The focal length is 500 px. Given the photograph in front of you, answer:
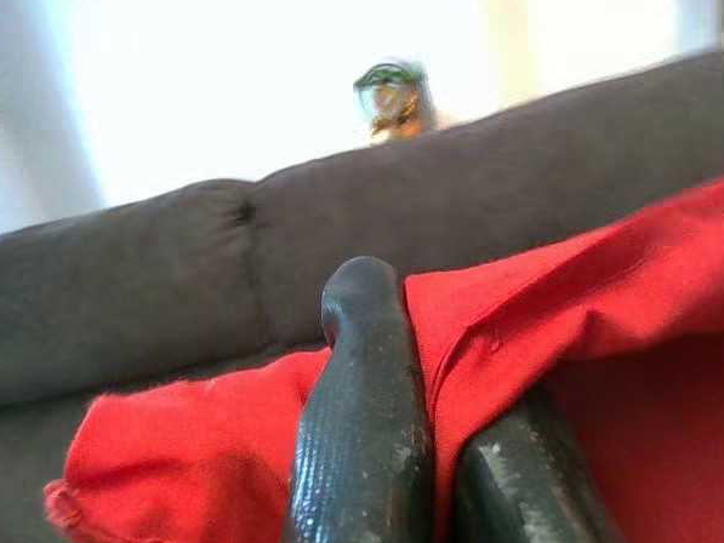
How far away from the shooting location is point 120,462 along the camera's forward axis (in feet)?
0.24

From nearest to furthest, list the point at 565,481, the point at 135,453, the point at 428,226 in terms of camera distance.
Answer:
the point at 565,481 < the point at 135,453 < the point at 428,226

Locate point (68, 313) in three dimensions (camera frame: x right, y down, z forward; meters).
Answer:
(-0.336, 0.048, 0.575)

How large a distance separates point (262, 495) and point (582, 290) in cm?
5.3

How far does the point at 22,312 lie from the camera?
1.901 ft

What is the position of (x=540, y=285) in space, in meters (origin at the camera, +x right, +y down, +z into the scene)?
(0.022, 0.002, 0.061)

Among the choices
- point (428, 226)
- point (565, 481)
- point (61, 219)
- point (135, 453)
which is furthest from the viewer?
point (61, 219)

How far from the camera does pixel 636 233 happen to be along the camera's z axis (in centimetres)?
6.1

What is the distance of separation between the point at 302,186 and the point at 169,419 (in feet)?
1.61

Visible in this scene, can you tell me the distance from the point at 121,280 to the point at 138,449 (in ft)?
1.80

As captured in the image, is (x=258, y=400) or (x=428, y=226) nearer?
(x=258, y=400)

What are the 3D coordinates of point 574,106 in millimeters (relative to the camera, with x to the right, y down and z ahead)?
(222, -173, 506)

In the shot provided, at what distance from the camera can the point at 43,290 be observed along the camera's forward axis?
57.7 centimetres

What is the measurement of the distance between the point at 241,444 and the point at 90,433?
0.02 metres

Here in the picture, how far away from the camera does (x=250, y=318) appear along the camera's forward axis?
0.58 metres

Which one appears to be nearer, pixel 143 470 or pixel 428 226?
pixel 143 470

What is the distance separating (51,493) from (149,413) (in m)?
0.02

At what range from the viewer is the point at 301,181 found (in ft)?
1.84

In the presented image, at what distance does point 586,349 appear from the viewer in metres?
0.06

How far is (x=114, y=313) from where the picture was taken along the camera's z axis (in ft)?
1.88

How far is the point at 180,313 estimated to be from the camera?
22.71 inches

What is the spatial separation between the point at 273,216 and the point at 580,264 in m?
0.52

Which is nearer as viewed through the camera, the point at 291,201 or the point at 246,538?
the point at 246,538
